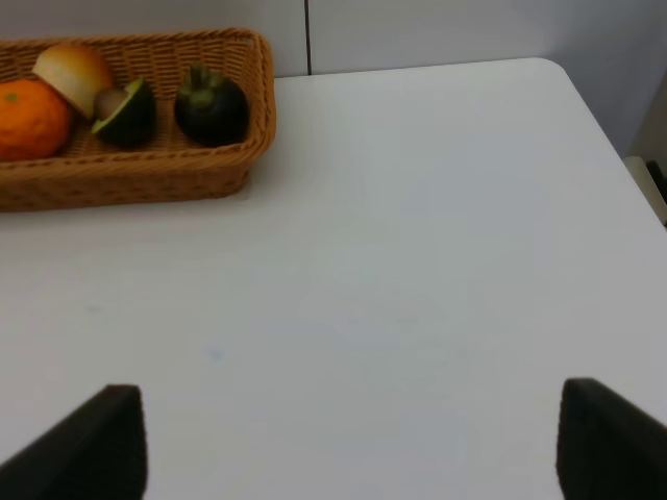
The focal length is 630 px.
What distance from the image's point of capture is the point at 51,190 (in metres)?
0.51

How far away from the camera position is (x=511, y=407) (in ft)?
1.33

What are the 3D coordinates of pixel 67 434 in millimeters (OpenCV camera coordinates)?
(-40, 27, 96)

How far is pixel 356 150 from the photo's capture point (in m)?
0.59

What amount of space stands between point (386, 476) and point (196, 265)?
22.1 cm

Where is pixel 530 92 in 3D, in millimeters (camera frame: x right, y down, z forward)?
(201, -163, 640)

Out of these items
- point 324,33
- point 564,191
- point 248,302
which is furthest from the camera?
point 324,33

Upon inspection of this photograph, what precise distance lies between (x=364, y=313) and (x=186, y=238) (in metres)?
0.16

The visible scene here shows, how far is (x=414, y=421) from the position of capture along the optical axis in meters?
0.40

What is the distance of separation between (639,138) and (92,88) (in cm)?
63.5

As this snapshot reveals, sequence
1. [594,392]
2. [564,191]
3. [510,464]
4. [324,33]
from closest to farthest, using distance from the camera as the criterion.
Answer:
[594,392], [510,464], [564,191], [324,33]

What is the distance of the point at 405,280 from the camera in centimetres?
47.8

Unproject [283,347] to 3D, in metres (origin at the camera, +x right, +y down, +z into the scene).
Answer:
(-0.034, 0.066, 0.440)

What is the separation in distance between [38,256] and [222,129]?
182mm

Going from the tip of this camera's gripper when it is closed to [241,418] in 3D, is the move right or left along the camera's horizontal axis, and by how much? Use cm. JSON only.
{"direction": "left", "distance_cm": 6.3}

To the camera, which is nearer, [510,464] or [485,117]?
[510,464]

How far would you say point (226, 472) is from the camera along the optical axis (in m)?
0.38

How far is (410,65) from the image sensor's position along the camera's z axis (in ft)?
2.23

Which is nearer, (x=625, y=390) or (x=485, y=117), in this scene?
(x=625, y=390)

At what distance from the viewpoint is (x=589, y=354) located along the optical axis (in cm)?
43.0

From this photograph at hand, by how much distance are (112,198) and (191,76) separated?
123 mm

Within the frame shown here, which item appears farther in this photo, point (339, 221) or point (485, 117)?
point (485, 117)

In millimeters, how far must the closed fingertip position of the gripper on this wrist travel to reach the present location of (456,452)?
290

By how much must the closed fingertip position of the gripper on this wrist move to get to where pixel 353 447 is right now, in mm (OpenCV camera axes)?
(9, 89, 270)

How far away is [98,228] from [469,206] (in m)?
0.31

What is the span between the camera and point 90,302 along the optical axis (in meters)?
0.47

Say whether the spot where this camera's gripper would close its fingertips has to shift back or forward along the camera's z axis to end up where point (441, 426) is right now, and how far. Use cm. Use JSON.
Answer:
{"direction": "forward", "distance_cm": 27.8}
